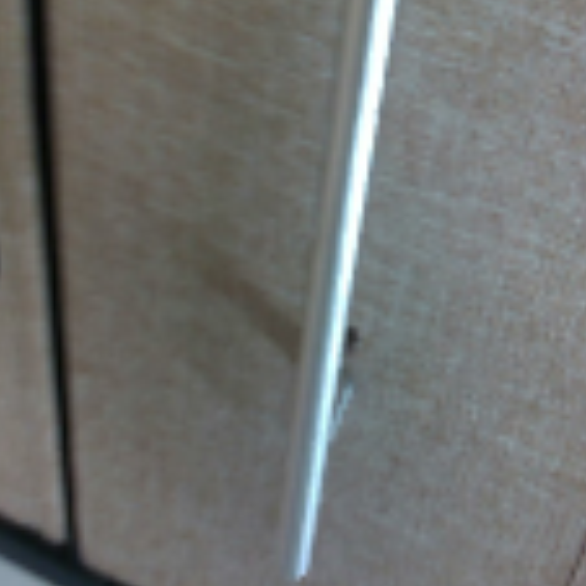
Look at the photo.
- What is the distance between the camera and the slim silver handle at pixel column 339, row 272 in centimeters? Roughly is fine.
= 16
- how far away is the spot at pixel column 360, row 95 from the camera in this shot
(in centimeters) Roughly is fine.
= 14
- how far is it the slim silver handle at pixel column 339, row 272 to the spot at pixel column 230, row 85
(in centimeters) Roughly is fine.
= 5
- From the camera's point of view, is the spot at pixel column 360, row 562 or the spot at pixel column 531, row 458 farther away?
= spot at pixel column 360, row 562
- Give the depth of the spot at pixel column 412, row 505 relative to the camera. (in centimeters) Roughly is fine.
= 22
- Distance from the spot at pixel column 282, row 318 to the spot at pixel column 573, row 308 in centimeters? Roughly is fine.
= 9
- Depth of the spot at pixel column 282, row 318 from the viewer in centimeters? Roughly is fine.
= 21
